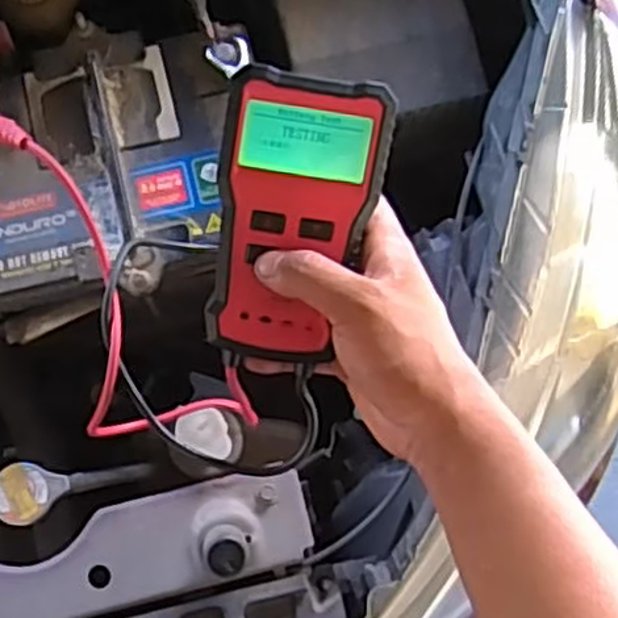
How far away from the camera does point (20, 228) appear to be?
571mm

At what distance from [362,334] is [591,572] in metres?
0.136

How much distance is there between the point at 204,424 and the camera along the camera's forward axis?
60.8 centimetres

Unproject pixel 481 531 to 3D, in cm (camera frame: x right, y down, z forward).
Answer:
(7.6, 9.8, 38.9)

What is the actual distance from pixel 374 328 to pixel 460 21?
324 mm

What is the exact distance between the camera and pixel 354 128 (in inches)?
16.69

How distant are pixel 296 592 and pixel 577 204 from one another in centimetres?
32.9

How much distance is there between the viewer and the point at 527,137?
1.888 feet

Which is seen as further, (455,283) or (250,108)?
(455,283)

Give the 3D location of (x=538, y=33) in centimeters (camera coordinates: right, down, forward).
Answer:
(15.1, -18.2, 57.2)

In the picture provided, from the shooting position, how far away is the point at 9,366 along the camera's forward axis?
67.6 centimetres

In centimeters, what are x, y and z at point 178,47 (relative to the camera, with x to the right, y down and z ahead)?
(-9.4, -18.7, 60.7)

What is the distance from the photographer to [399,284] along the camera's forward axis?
1.344 ft

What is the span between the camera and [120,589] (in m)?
0.598

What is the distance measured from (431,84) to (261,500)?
319 millimetres

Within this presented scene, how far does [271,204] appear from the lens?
1.405 feet

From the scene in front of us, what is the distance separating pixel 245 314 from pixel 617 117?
31.1 cm

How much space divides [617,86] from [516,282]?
0.150 m

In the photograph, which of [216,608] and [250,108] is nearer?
[250,108]

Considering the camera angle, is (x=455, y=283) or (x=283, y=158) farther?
(x=455, y=283)

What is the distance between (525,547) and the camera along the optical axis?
37.3cm
